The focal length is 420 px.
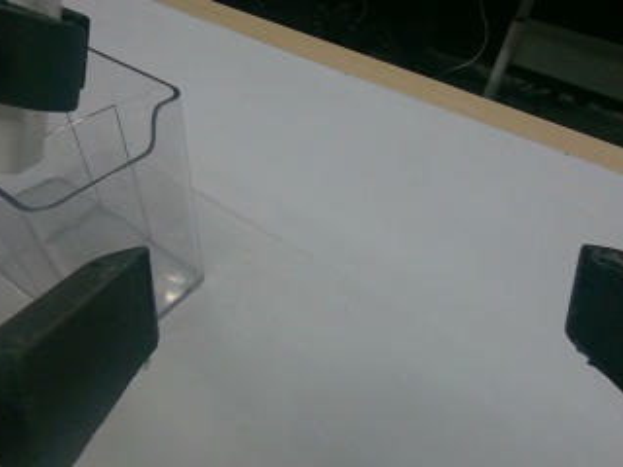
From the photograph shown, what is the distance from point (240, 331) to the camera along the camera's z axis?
19.7 centimetres

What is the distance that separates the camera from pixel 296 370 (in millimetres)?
186

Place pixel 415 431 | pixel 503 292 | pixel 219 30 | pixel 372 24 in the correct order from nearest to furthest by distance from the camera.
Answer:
pixel 415 431 < pixel 503 292 < pixel 219 30 < pixel 372 24

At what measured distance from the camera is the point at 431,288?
0.223m

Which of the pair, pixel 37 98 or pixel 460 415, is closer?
pixel 37 98

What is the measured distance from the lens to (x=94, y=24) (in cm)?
42.4

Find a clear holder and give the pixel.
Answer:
(117, 176)

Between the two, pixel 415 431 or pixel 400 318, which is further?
pixel 400 318

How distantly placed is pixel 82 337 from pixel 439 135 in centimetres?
31.1

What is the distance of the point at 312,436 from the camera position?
0.167 metres

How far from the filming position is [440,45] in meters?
1.588

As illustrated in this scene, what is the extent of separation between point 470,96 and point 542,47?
46.80 inches

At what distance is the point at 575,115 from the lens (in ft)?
5.530

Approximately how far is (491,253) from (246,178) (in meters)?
0.158

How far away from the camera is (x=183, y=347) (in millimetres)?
189

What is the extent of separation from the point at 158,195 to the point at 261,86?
23.3 cm

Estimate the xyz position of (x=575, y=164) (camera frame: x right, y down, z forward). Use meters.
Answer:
(0.200, -0.052, 0.314)

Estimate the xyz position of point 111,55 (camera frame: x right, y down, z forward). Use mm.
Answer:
(-179, -160, 381)
